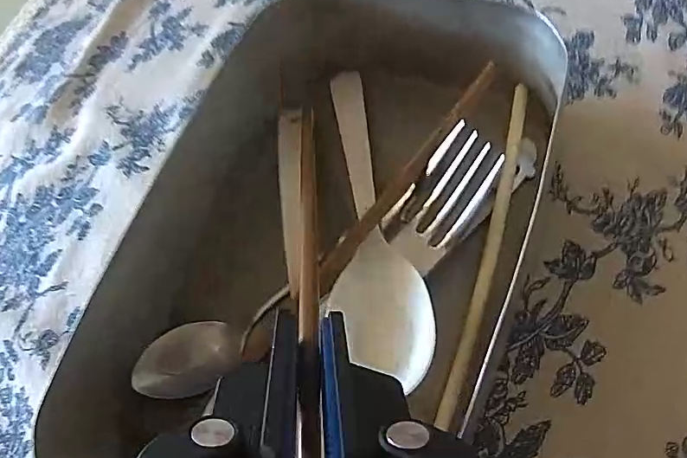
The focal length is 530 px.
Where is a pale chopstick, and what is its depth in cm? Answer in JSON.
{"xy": [463, 358], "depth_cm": 16.7}
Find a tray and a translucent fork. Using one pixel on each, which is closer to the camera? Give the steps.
Tray: at (198, 253), depth ~ 20.6 cm
Translucent fork: at (448, 202), depth ~ 17.4 cm
Depths: 17.4 < 20.6
Closer to the camera: translucent fork
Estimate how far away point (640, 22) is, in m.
0.209
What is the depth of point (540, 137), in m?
0.196
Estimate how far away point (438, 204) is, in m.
0.176
